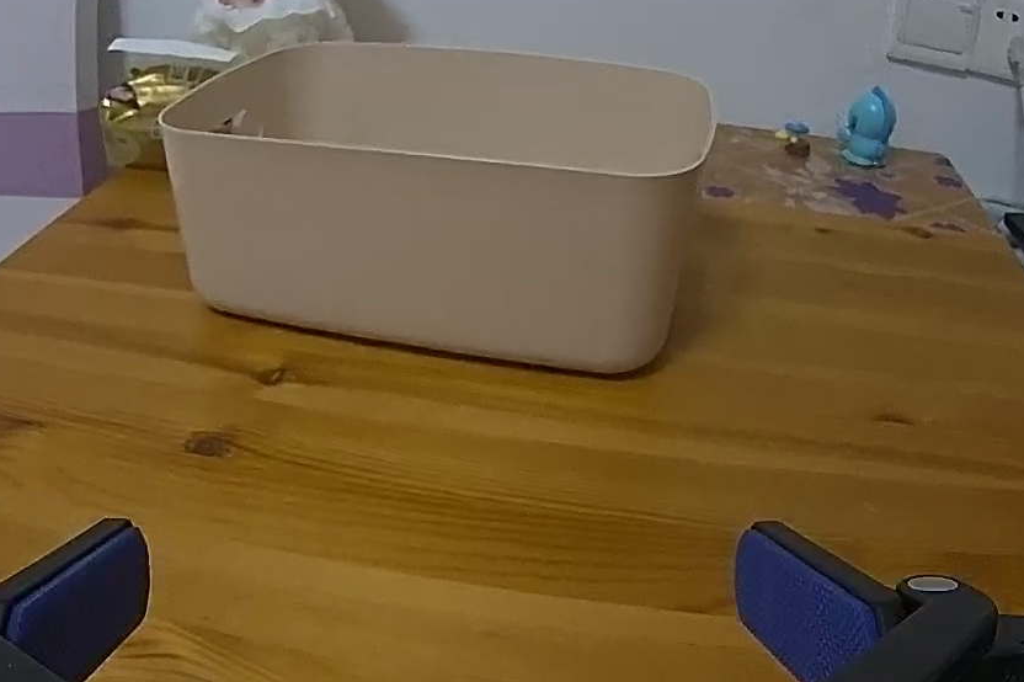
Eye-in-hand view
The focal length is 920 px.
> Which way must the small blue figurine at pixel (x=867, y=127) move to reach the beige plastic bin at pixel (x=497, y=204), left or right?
left
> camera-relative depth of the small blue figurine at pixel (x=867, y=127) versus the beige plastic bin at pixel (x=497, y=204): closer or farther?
farther
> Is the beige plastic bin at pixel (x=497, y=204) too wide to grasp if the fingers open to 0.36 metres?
Nope
